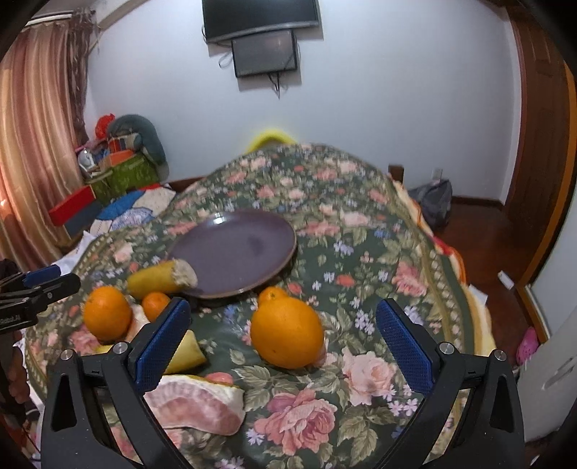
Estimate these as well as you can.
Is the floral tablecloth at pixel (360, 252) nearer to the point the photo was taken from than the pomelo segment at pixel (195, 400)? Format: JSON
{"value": false}

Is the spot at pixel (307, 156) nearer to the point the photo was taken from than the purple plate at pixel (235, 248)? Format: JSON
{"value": false}

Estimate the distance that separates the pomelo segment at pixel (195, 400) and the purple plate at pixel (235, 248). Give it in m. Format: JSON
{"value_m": 0.226}

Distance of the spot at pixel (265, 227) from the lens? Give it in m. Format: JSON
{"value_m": 0.351}

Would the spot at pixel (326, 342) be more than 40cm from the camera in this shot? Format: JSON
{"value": false}

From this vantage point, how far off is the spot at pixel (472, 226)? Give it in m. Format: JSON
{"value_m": 1.246}

